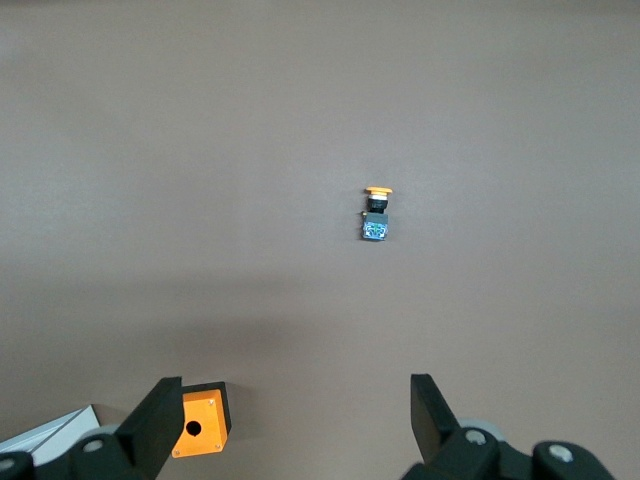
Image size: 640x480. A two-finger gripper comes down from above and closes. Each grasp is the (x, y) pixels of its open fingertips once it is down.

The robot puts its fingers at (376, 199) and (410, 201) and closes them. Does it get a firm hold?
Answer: No

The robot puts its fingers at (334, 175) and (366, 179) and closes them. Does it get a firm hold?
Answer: No

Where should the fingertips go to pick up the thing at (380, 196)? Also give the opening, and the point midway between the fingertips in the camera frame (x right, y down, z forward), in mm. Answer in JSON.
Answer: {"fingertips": [[357, 211], [392, 216]], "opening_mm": 54, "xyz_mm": [79, -42, 589]}

